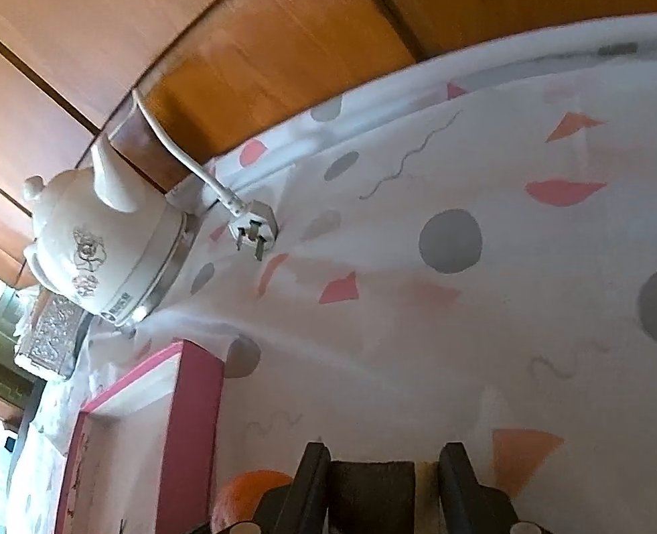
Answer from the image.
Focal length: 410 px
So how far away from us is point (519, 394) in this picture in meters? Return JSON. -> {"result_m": 0.125}
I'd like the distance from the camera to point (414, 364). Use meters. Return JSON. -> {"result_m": 0.157}
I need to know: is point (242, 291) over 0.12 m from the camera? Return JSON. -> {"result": true}
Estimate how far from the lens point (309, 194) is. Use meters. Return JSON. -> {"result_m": 0.302}
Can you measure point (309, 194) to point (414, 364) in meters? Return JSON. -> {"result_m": 0.178}
